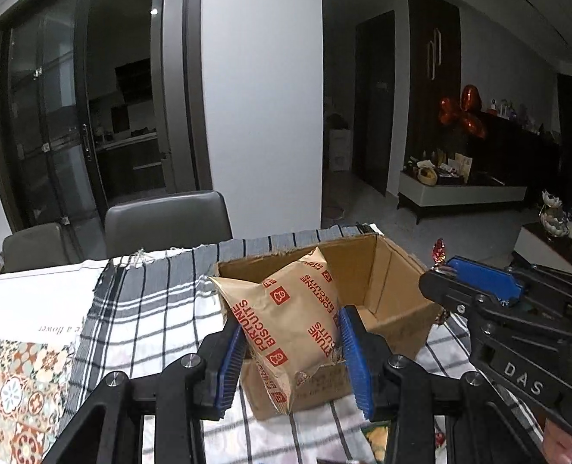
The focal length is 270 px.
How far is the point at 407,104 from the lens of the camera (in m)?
2.100

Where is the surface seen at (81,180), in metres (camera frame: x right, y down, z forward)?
(-1.251, -0.334, 1.247)

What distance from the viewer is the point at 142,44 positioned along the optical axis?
2343 millimetres

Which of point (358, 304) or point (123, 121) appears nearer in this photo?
point (358, 304)

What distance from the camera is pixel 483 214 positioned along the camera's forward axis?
2406mm

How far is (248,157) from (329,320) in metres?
1.306

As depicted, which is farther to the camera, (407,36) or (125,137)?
(125,137)

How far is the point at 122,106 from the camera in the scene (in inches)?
111.71

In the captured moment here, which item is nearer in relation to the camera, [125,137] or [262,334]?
[262,334]

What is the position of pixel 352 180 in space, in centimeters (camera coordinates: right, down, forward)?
(84.9, -67.4, 329.8)

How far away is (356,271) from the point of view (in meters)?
0.387

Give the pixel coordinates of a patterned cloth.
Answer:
(4, 387)

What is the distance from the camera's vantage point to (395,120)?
236.3 cm

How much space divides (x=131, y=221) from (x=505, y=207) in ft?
12.213

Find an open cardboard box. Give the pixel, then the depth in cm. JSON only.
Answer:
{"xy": [388, 292], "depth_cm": 36.5}

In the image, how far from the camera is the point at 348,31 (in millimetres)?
2681

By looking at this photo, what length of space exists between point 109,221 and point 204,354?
2.384 ft

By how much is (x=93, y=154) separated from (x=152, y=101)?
7.318ft

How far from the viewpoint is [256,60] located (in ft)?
3.541

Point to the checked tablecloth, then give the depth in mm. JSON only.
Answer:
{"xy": [146, 310], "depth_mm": 446}
